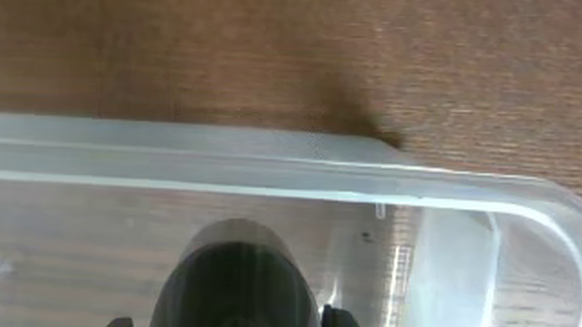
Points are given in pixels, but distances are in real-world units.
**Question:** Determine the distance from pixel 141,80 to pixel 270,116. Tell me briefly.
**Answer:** About 4.7 centimetres apart.

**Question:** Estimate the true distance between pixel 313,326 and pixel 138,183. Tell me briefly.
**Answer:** ~4.2 centimetres

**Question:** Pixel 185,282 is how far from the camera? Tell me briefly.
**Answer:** Maybe 10.3 centimetres.

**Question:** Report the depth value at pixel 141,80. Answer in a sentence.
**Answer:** It's 20.2 centimetres away.

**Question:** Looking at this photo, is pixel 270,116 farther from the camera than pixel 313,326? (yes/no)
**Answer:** Yes

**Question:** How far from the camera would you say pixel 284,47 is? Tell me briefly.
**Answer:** Estimated at 20.6 centimetres.

